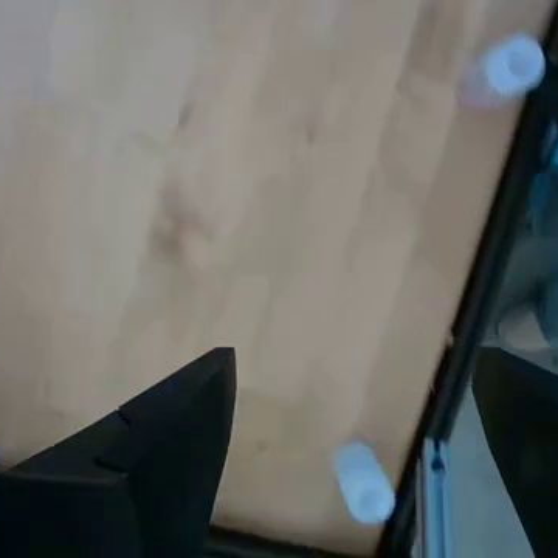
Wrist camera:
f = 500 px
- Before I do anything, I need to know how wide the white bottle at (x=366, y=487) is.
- About 3.1cm.
